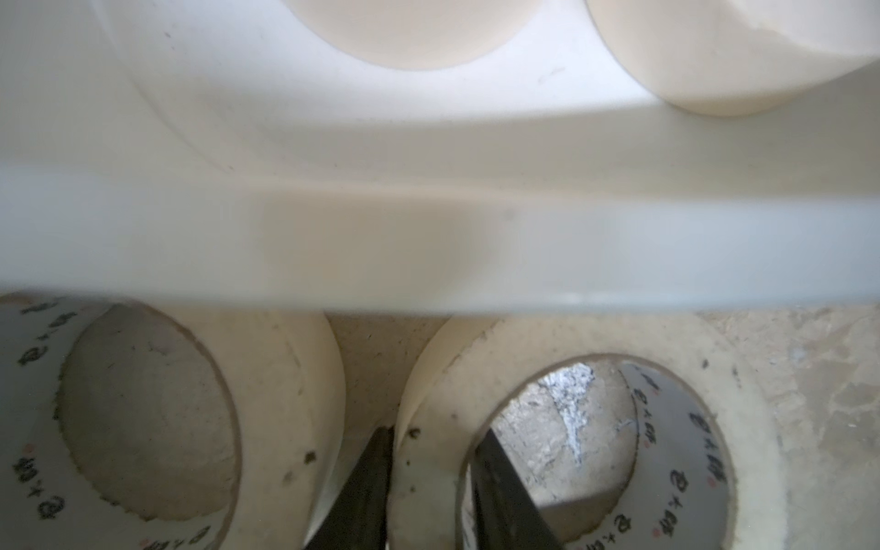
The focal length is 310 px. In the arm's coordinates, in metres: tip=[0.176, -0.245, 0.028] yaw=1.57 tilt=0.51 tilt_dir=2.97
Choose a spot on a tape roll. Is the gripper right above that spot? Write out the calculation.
Tape roll: pixel (707, 455)
Where the gripper would land: (436, 444)
Error right in the image ~ 0.080 m
Error up in the image ~ -0.002 m
Image right, in the arm's axes = (cos(yaw), sin(yaw)) = (cos(1.57), sin(1.57)) = (0.001, 1.000)
Image up, in the arm's axes = (-sin(yaw), cos(yaw)) = (-1.000, 0.001)
Move = error right * image right + error up * image up = 0.080 * (0.001, 1.000) + (-0.002) * (-1.000, 0.001) = (0.002, 0.080) m
Goal = tip + move = (0.176, -0.245) + (0.002, 0.080) = (0.178, -0.165) m
Length of the move = sqrt(0.002**2 + 0.080**2) = 0.080 m
Lined up (within 0.02 m)? 0.080 >= 0.02, so no
